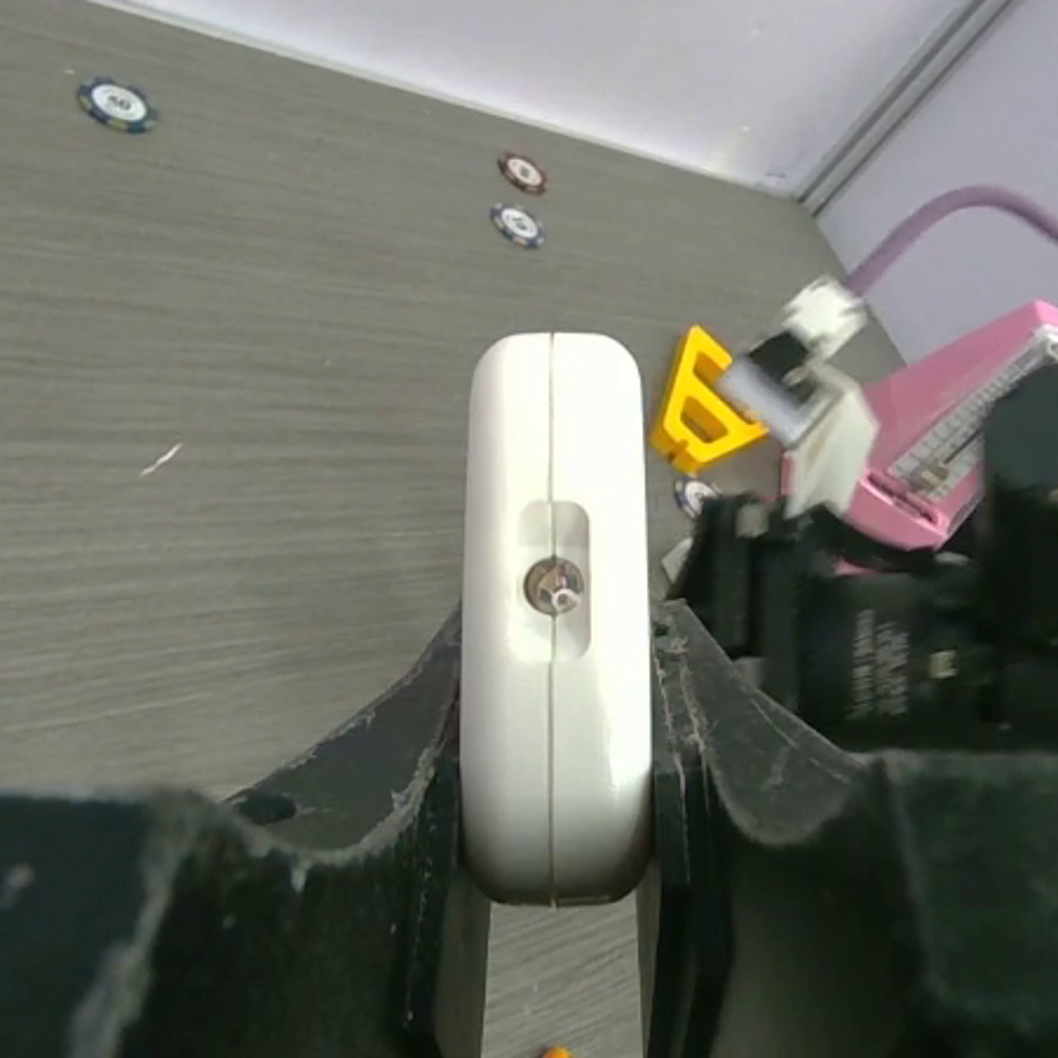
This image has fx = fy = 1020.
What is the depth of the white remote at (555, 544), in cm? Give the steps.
True size ≈ 5.6 cm
Edges: (555, 334), (555, 904)
Apparent size = 904 - 334 = 570 px
Distance = focal length × true size / apparent size = 1020 × 5.6 / 570 = 10.0 cm
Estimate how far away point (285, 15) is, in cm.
66.9
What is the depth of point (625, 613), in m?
0.098
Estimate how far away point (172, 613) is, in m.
0.395
